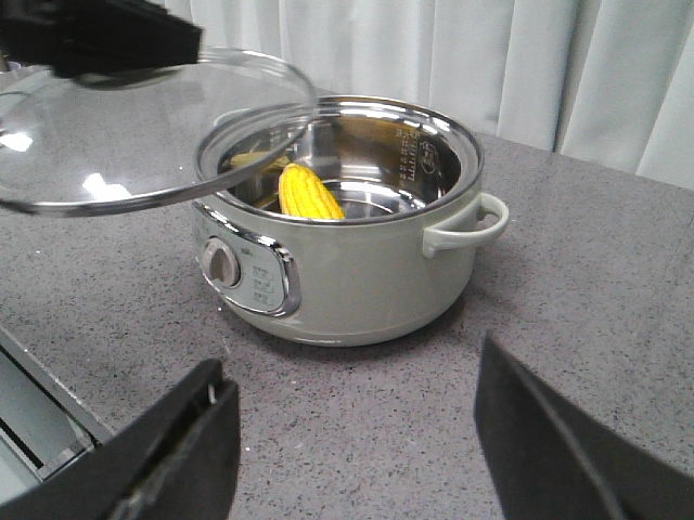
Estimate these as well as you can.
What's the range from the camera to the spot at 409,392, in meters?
0.41 meters
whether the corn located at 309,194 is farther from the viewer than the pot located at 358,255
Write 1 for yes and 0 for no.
1
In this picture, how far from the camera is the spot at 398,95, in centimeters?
86 centimeters
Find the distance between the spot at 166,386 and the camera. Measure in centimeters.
41 centimeters
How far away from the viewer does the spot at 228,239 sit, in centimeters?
39 centimeters
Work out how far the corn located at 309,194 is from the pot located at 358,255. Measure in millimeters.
119 millimeters
